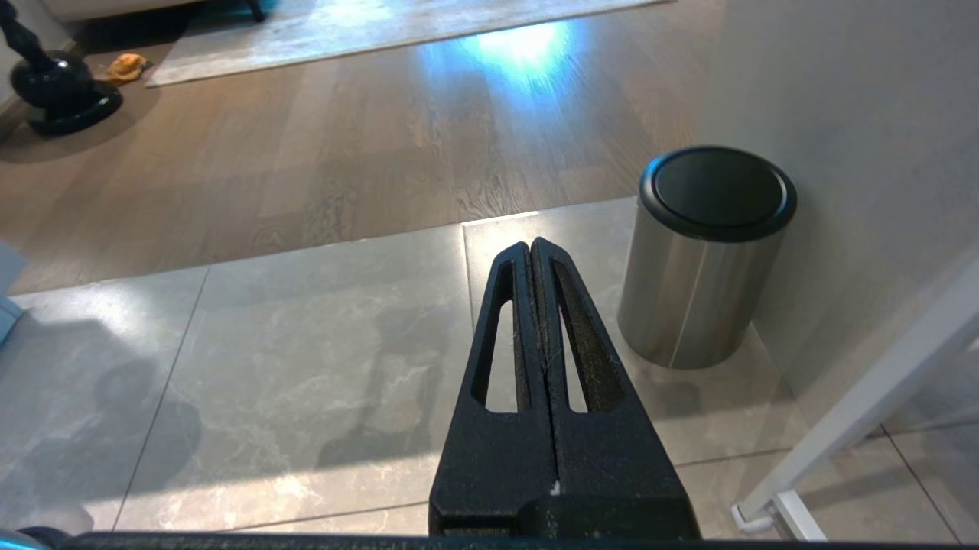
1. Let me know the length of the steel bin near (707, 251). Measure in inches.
14.0 in.
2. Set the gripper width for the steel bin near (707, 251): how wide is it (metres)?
0.195 m.
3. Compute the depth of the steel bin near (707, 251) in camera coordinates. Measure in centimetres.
61.8 cm.
